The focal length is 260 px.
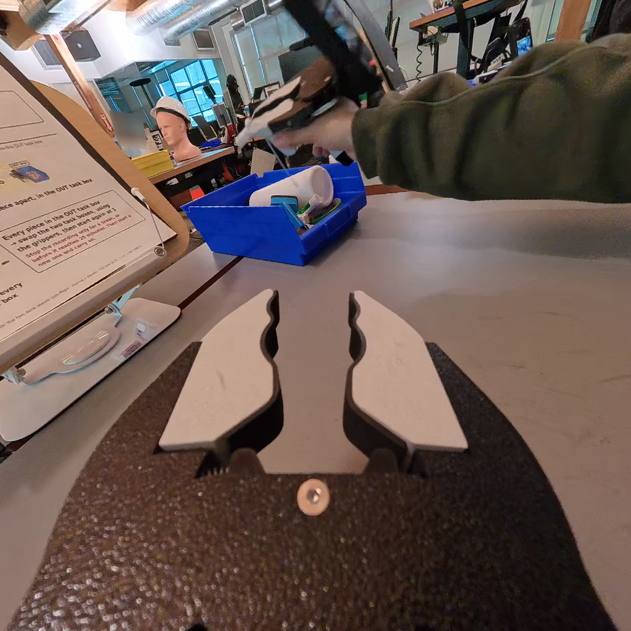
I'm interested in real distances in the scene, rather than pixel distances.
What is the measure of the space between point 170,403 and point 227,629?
0.05 m

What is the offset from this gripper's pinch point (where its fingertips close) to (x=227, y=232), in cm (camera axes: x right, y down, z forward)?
(-15.9, -14.0, 34.0)

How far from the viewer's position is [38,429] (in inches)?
10.91

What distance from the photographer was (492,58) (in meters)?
1.97

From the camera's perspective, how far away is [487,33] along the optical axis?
9.881ft

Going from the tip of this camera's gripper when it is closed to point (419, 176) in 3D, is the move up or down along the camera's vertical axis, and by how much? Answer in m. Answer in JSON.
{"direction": "up", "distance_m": 0.153}

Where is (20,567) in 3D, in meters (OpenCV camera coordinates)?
(-0.204, 0.175, 0.183)

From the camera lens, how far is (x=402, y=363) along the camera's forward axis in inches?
3.28

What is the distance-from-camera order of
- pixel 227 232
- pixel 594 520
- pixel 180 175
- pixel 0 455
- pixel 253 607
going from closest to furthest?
pixel 253 607 < pixel 594 520 < pixel 0 455 < pixel 227 232 < pixel 180 175

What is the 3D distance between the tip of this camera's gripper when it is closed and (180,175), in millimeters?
2086

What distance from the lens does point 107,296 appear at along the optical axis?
281mm

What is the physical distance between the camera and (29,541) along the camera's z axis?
7.69 inches

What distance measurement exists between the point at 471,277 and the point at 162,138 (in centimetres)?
250.1

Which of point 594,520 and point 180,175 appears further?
point 180,175

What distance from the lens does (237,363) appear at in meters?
0.08

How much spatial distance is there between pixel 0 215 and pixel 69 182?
7.4cm

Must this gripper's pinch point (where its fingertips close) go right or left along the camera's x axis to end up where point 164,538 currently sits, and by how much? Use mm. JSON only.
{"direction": "left", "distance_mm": 25}

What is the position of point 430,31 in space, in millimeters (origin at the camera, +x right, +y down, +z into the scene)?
(916, -2264, 2112)

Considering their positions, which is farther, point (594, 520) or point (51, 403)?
point (51, 403)

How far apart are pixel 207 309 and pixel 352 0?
1.12 metres

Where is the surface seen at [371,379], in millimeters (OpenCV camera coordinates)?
(17, 19, 78)

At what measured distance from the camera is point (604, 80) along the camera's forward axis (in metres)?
0.22

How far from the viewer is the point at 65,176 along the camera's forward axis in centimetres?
28.9

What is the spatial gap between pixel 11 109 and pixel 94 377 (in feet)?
0.97

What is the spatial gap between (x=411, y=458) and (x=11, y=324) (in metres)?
0.32

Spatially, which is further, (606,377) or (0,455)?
(0,455)

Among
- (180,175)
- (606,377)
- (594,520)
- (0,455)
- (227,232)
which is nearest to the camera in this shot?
(594,520)
